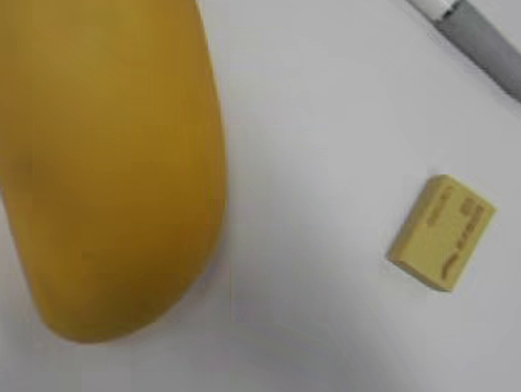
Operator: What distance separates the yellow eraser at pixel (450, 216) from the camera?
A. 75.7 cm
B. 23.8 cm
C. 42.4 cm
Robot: B
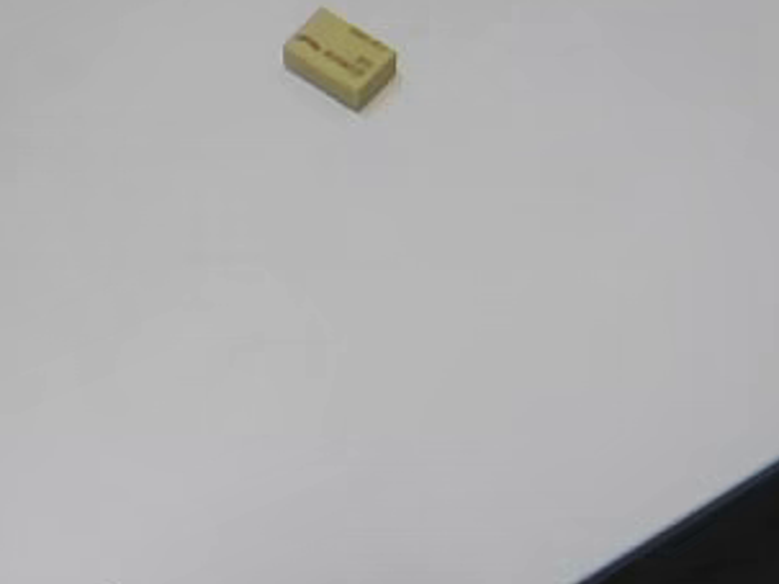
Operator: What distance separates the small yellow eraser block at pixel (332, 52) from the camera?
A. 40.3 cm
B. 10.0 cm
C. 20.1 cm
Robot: A
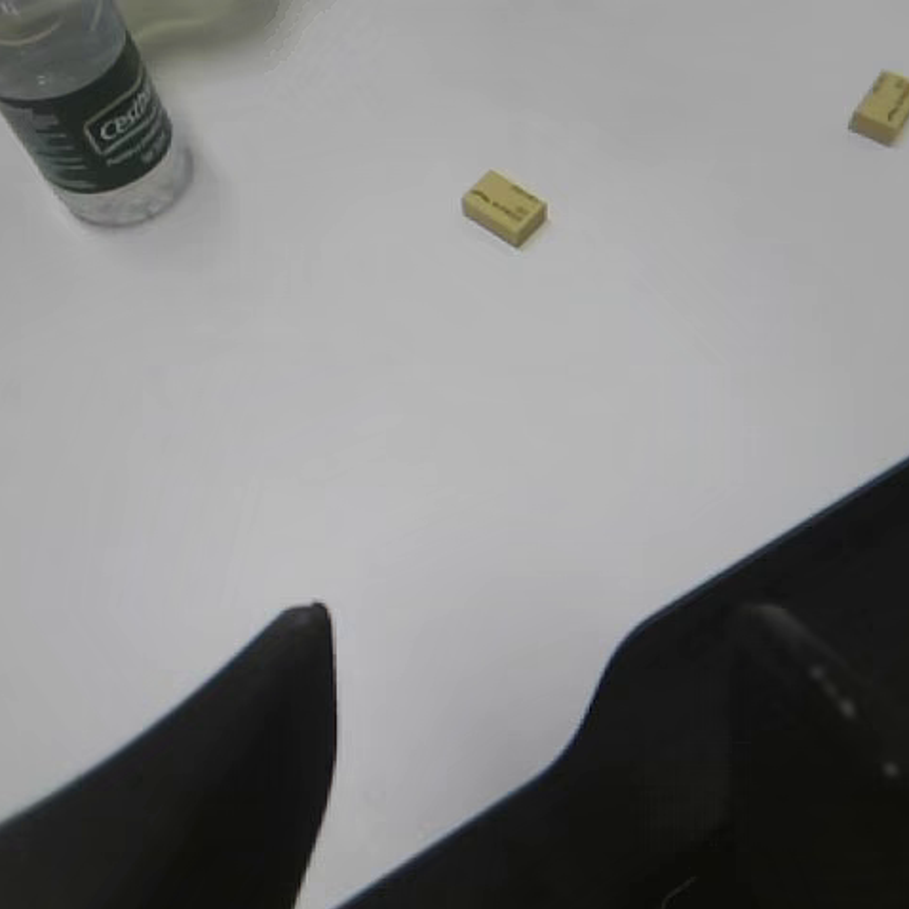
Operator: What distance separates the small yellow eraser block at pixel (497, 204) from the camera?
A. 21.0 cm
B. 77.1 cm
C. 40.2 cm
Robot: C
